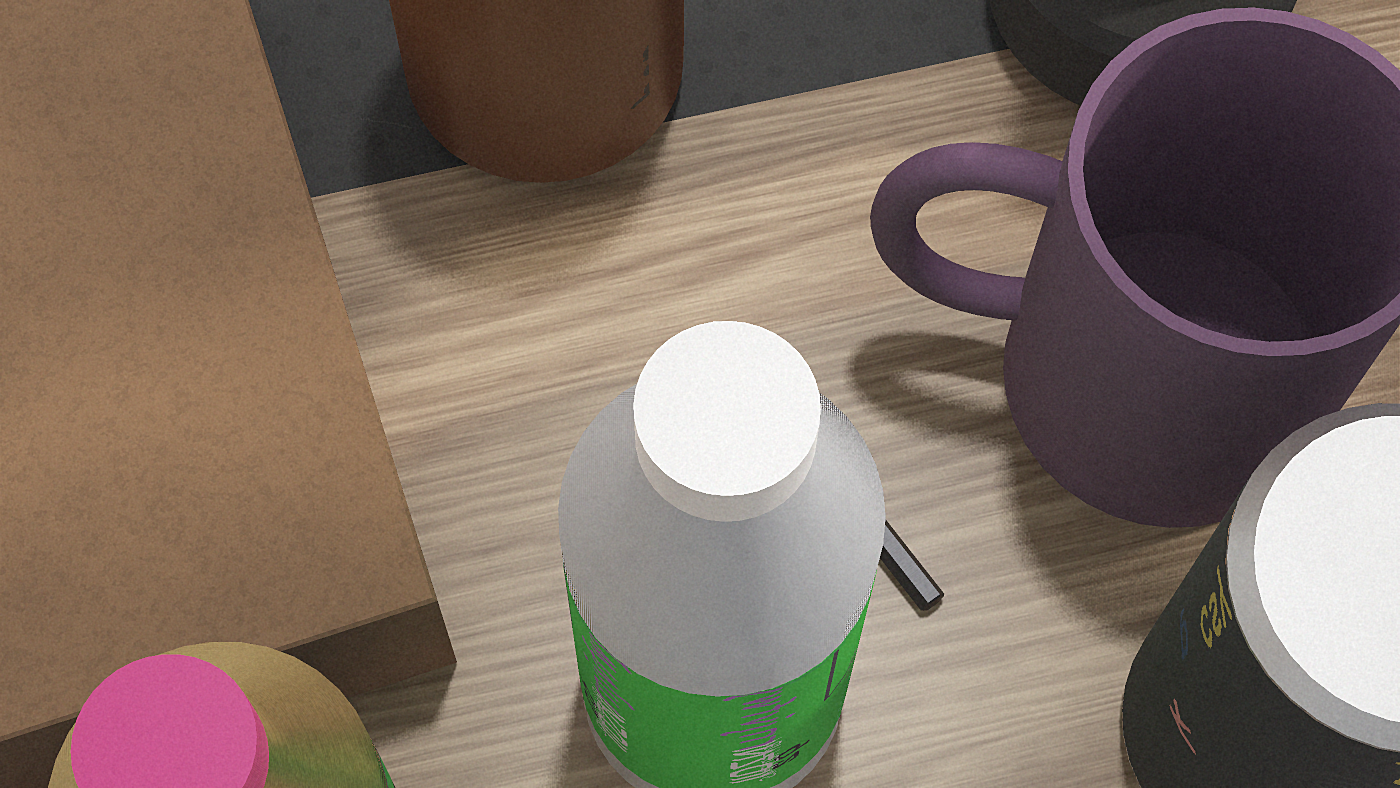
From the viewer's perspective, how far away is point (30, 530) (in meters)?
0.518

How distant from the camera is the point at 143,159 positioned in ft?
1.803

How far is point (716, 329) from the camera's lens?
40.1 centimetres

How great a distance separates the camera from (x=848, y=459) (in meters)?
0.434

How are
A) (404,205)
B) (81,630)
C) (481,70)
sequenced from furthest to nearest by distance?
(404,205), (481,70), (81,630)

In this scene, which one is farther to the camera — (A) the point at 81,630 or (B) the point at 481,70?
(B) the point at 481,70

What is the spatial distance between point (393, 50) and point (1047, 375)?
18.9cm

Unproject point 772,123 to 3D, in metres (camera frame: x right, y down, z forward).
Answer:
(0.018, -0.067, 0.610)

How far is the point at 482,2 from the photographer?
1.706 ft

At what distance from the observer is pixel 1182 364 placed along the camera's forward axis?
0.488 meters

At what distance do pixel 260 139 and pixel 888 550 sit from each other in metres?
0.169

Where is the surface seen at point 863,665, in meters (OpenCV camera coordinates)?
(0.037, 0.061, 0.560)

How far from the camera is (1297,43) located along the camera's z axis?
50.7 centimetres

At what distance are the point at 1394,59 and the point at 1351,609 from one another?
22.4cm

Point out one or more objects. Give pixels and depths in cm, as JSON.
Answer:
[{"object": "mug", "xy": [1215, 228], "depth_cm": 58.9}]

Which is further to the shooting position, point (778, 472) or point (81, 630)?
point (81, 630)

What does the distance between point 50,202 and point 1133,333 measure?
23.8 cm

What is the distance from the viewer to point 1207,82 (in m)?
0.526
